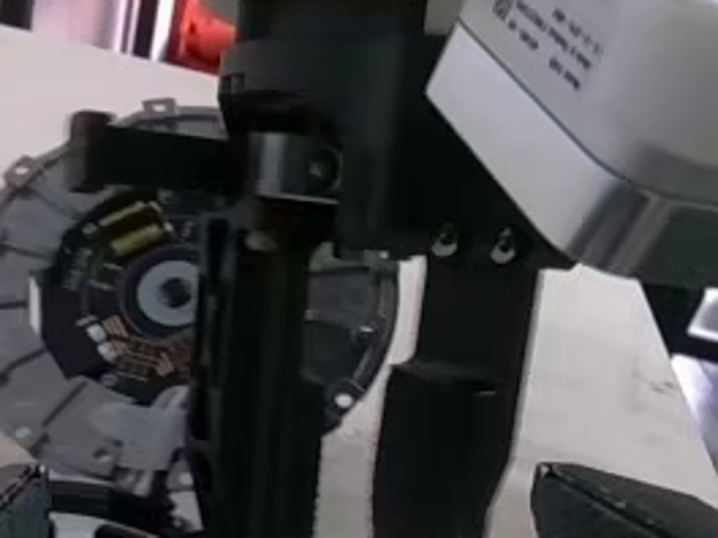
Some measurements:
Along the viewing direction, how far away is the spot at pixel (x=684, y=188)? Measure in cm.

9.7

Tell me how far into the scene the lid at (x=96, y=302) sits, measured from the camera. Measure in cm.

19.9

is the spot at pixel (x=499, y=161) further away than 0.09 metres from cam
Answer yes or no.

Yes.

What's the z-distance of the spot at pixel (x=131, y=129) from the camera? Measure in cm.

16.3

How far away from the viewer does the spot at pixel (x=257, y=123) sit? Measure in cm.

15.8

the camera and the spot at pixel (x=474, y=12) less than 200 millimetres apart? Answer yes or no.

Yes.

